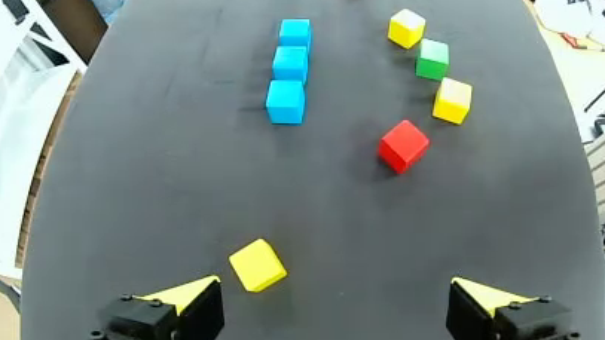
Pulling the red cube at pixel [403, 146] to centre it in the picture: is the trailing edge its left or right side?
right

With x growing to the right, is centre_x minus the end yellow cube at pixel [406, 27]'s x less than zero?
yes

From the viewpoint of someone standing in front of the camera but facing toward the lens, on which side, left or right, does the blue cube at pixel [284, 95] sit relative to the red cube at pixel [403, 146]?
right

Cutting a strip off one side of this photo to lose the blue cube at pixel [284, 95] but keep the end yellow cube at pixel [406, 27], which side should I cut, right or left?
left

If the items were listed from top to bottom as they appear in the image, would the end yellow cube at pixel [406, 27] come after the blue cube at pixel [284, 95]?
no

